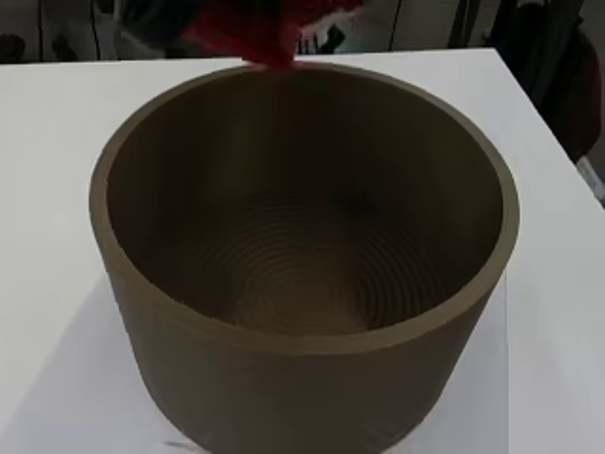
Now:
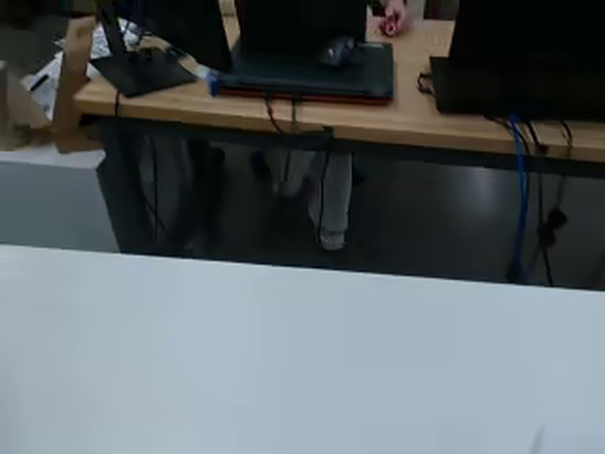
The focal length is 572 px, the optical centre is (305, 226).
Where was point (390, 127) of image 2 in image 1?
out of view
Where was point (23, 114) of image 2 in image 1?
out of view
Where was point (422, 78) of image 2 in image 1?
out of view
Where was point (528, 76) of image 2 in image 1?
out of view
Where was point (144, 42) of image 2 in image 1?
out of view
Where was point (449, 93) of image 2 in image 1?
out of view
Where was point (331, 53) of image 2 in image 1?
out of view
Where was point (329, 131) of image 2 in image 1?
out of view
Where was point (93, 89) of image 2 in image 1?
out of view
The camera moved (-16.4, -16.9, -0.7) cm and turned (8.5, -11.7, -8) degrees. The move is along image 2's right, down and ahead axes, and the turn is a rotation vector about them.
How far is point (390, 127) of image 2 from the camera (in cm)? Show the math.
Match in image 1: out of view, so can't triangulate
Depth ~ 115.4 cm
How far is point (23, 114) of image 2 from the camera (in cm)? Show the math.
Match in image 1: out of view, so can't triangulate
Depth ~ 140.2 cm
